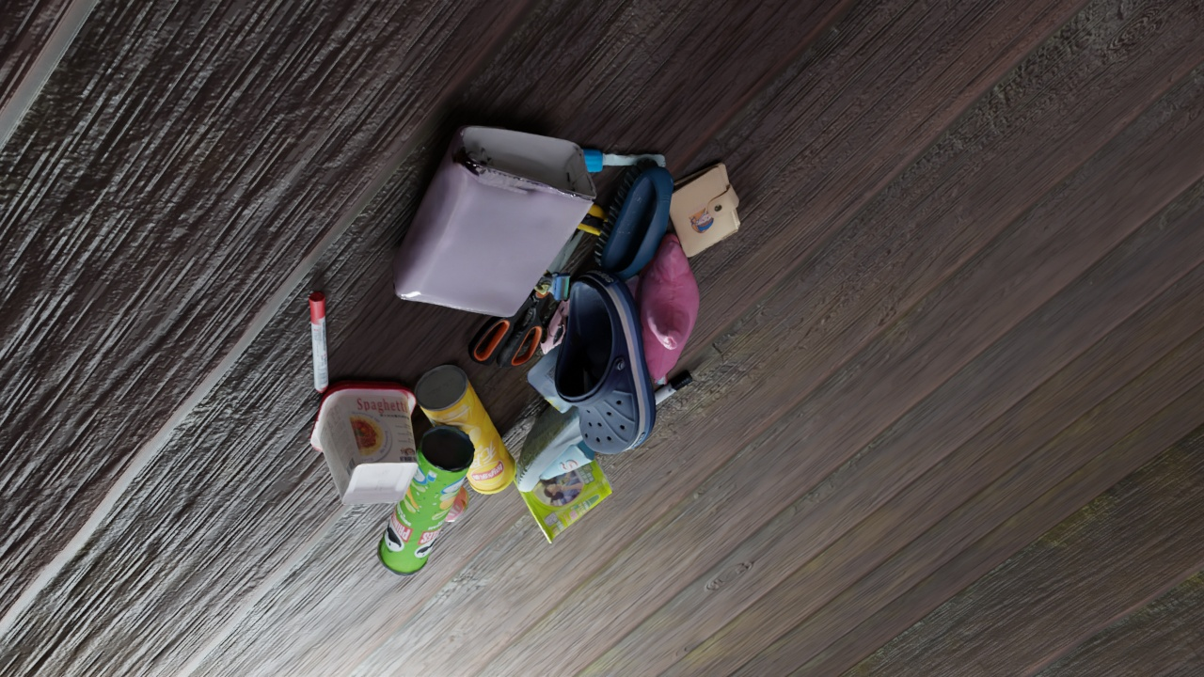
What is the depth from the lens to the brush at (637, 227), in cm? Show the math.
Edge pixels: (662, 166), (611, 274)
Real size parallel to the image plane ≈ 13.5 cm
Size in the image = √((662 - 611)² + (274 - 166)²) = 119 px
Focal length ≈ 860 px
Distance = focal length · real size / size in the image = 860 · 13.5 / 119 = 97.6 cm
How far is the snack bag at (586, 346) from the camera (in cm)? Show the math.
Edge pixels: (602, 271), (603, 416)
Real size parallel to the image plane ≈ 18.3 cm
Size in the image = √((603 - 602)² + (416 - 271)²) = 145 px
Distance = focal length · real size / size in the image = 860 · 18.3 / 145 = 108.5 cm
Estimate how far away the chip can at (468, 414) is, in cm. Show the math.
Edge pixels: (430, 369), (499, 491)
Real size parallel to the image plane ≈ 18.6 cm
Size in the image = √((499 - 430)² + (491 - 369)²) = 140 px
Distance = focal length · real size / size in the image = 860 · 18.6 / 140 = 114.3 cm
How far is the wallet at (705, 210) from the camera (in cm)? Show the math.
Edge pixels: (692, 175), (720, 241)
Real size parallel to the image plane ≈ 8.7 cm
Size in the image = √((720 - 692)² + (241 - 175)²) = 72 px
Distance = focal length · real size / size in the image = 860 · 8.7 / 72 = 103.9 cm
